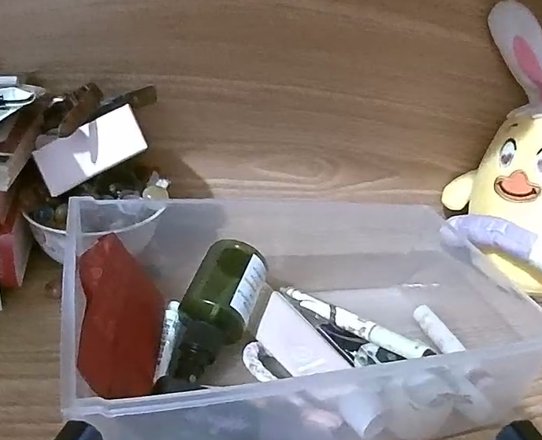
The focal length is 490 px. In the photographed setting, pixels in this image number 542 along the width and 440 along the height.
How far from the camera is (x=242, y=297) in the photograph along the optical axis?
0.895ft

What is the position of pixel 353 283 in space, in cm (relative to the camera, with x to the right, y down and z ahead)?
(6.4, 4.9, 37.2)

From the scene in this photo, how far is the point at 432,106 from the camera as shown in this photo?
43.7 centimetres

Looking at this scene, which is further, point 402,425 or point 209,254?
point 209,254

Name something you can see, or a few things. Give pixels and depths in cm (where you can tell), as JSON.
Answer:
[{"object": "dark green bottle", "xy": [220, 293], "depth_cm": 26.8}, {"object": "small bowl", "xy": [97, 227], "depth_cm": 28.6}, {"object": "red card", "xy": [113, 323], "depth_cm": 21.7}, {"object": "clear plastic bin", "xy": [506, 293]}]

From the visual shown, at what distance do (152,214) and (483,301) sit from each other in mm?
221

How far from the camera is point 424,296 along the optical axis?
35.8 cm

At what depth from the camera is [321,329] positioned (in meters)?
0.30

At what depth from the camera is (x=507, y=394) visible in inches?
9.72

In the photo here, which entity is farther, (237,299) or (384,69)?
(384,69)

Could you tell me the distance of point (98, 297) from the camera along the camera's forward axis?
218mm

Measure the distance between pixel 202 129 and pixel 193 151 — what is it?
0.02 metres

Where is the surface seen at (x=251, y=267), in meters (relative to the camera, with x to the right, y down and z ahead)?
(-0.011, 0.028, 0.286)

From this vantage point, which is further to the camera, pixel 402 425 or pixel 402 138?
pixel 402 138

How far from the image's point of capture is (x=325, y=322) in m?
0.33

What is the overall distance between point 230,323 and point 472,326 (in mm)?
166

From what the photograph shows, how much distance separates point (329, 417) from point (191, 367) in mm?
87

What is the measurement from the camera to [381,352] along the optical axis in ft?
0.90
